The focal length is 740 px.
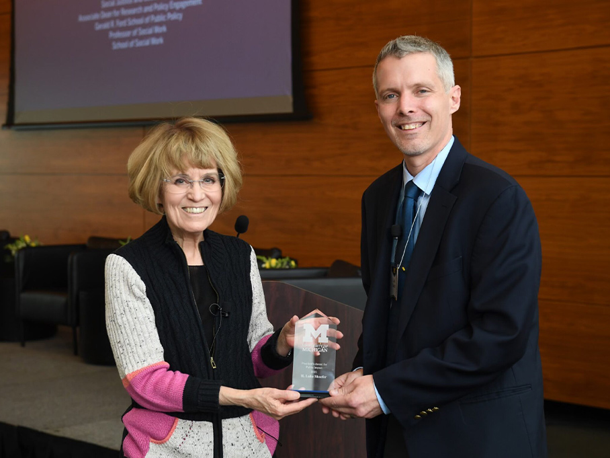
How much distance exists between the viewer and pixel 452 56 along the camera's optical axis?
4.89m

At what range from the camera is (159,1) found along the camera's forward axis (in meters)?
6.68

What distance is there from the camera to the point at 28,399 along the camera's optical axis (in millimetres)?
5037

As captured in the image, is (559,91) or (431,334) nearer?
(431,334)

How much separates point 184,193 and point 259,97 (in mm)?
4238

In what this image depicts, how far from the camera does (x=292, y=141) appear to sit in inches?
236

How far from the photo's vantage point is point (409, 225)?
168 cm

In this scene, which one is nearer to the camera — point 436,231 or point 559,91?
point 436,231

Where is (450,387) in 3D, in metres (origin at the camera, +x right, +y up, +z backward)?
(0.30, -0.32, -1.52)

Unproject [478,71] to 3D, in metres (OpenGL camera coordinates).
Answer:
(1.15, 1.04, -4.88)

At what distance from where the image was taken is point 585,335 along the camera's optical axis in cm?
461

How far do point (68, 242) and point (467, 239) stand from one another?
6904mm

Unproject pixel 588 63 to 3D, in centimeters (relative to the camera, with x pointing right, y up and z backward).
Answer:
(171, 100, -445)

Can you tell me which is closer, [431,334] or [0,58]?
[431,334]

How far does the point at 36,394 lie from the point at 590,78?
4180 mm

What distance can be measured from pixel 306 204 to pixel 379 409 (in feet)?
14.4

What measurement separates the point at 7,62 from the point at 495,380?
26.0 ft

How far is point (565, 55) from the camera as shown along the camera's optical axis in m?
4.53

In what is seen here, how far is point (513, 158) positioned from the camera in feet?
15.7

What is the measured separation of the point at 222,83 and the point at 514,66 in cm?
252

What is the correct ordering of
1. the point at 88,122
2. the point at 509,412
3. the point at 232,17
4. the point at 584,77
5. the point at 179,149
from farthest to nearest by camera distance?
the point at 88,122 > the point at 232,17 > the point at 584,77 > the point at 179,149 > the point at 509,412

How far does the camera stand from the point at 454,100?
173 cm

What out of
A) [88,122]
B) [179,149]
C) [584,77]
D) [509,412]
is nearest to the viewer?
[509,412]
